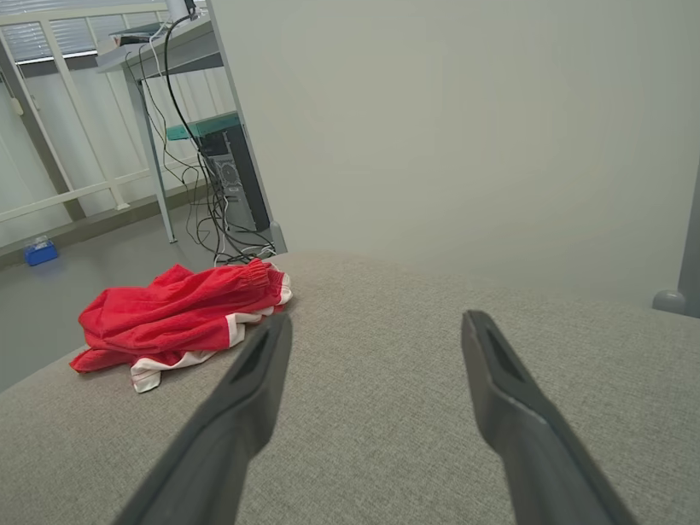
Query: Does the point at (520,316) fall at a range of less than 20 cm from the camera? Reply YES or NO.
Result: NO
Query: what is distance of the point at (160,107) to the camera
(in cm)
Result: Approx. 193.2 cm
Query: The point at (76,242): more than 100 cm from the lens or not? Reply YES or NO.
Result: YES
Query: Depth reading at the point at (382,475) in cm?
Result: Approx. 21.7 cm
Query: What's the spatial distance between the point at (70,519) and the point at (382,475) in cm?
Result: Approx. 19.0 cm
